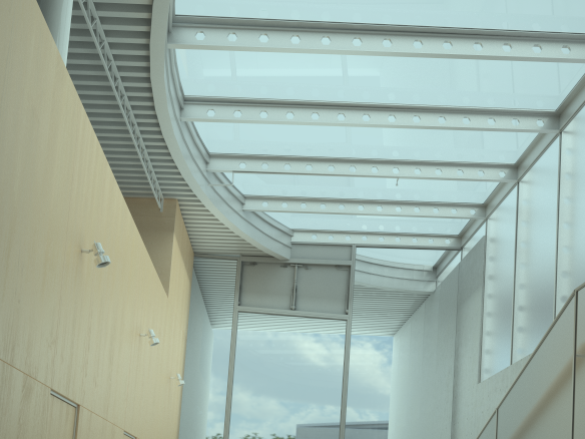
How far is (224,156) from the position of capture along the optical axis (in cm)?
1212

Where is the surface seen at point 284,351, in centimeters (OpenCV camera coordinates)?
(-14, 226, 1471)

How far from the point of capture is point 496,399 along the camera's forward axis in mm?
11729

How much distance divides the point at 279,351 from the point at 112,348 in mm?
6994

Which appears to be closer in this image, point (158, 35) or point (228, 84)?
point (158, 35)

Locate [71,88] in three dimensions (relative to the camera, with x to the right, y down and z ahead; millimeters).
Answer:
(-1485, -841, 6195)

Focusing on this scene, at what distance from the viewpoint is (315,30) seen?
8.88 metres

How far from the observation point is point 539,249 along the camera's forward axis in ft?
35.4

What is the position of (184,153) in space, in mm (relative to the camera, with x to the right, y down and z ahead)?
(-1289, -743, 10804)

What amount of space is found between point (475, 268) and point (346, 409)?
10.6ft

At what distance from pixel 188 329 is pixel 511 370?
234 inches

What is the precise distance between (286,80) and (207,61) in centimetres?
92

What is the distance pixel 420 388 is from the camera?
47.9 feet

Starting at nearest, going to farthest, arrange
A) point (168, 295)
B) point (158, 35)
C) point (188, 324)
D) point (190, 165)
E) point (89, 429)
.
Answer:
point (89, 429)
point (158, 35)
point (190, 165)
point (168, 295)
point (188, 324)

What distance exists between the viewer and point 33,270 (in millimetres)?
5326

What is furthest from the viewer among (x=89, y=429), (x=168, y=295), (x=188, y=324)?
(x=188, y=324)

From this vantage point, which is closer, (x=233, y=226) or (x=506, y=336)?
(x=506, y=336)

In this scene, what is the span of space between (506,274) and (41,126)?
824cm

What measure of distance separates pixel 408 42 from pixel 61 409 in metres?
4.98

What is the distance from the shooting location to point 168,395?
1245cm

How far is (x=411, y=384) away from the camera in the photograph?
14599 mm

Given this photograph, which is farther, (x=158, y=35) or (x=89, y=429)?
(x=158, y=35)

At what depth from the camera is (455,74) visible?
9770mm
